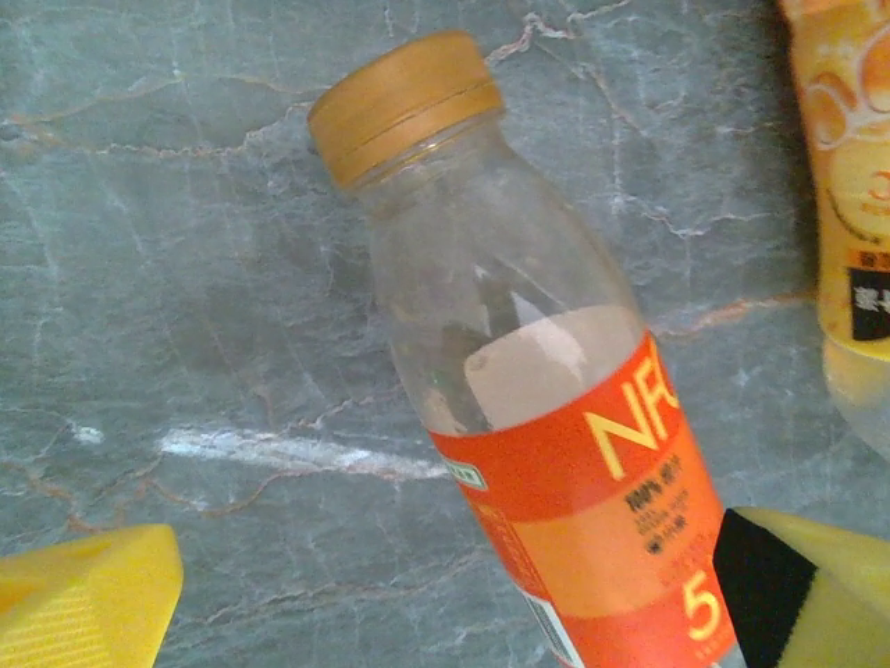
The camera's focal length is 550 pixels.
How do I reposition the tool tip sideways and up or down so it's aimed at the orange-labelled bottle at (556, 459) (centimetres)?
right 2.2, then up 0.3

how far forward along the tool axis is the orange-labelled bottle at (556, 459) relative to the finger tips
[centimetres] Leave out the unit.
1.8

